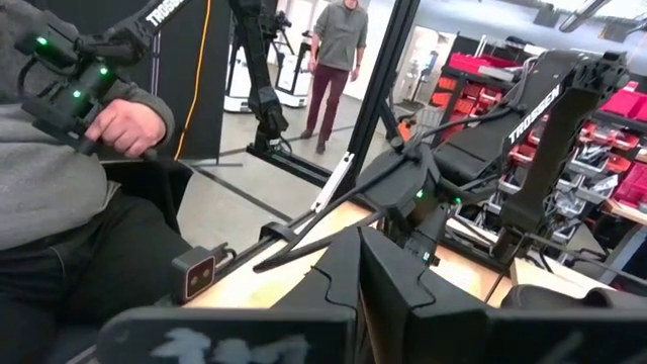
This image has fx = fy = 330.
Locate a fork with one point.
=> No fork visible.
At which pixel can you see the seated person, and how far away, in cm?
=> (70, 173), 53.0cm
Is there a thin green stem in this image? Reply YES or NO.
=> NO.
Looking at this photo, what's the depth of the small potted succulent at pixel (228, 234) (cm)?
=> Not in view.
